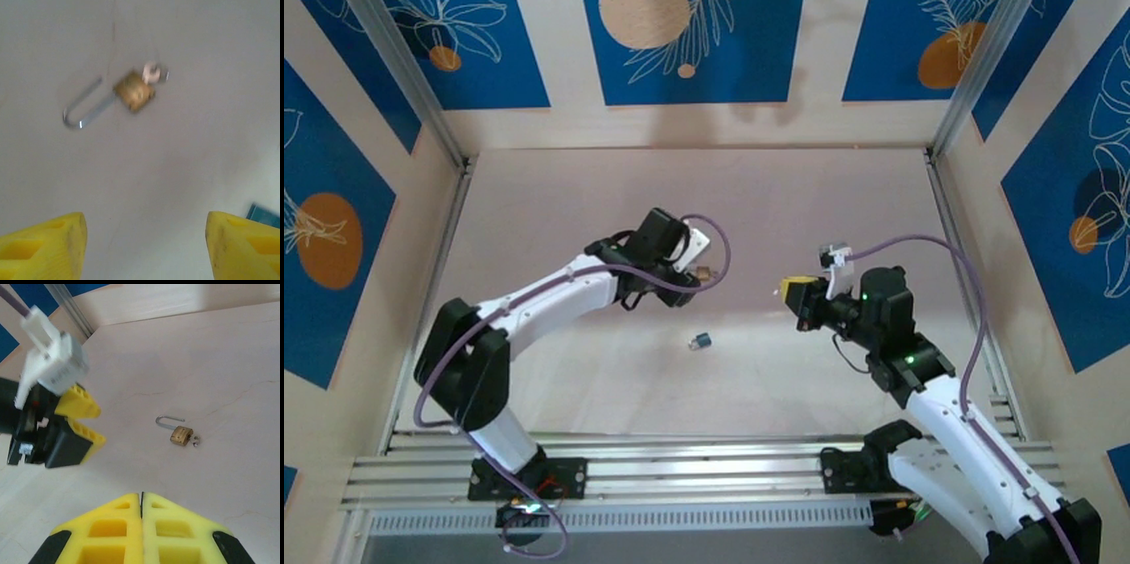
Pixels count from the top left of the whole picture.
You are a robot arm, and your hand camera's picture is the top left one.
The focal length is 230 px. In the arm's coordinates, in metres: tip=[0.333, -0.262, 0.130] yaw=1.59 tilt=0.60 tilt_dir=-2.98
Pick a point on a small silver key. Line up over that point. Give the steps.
Small silver key: pixel (153, 73)
Where the gripper would land: (158, 195)
Error right in the picture ≈ 0.000 m
Error up in the picture ≈ 0.108 m
Picture right, in the arm's axes = (cos(yaw), sin(yaw)) = (cos(1.59), sin(1.59)) = (-0.019, 1.000)
Picture up, in the arm's axes = (-sin(yaw), cos(yaw)) = (-1.000, -0.019)
Move = error right × picture right + error up × picture up = 0.000 × (-0.019, 1.000) + 0.108 × (-1.000, -0.019) = (-0.108, -0.002) m
New position = tip + move = (0.333, -0.262) + (-0.108, -0.002) = (0.225, -0.264) m
Distance to move = √((-0.108)² + (-0.002)²) = 0.108 m
Lined up before moving (within 0.02 m)? 0.108 ≥ 0.02, so no
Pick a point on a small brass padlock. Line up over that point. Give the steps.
Small brass padlock: pixel (133, 92)
Where the gripper would land: (158, 195)
Error right in the picture ≈ -0.017 m
Error up in the picture ≈ 0.087 m
Picture right, in the arm's axes = (cos(yaw), sin(yaw)) = (cos(1.59), sin(1.59)) = (-0.019, 1.000)
Picture up, in the arm's axes = (-sin(yaw), cos(yaw)) = (-1.000, -0.019)
Move = error right × picture right + error up × picture up = -0.017 × (-0.019, 1.000) + 0.087 × (-1.000, -0.019) = (-0.087, -0.019) m
New position = tip + move = (0.333, -0.262) + (-0.087, -0.019) = (0.246, -0.281) m
Distance to move = √((-0.087)² + (-0.019)²) = 0.089 m
Lined up before moving (within 0.02 m)? 0.089 ≥ 0.02, so no
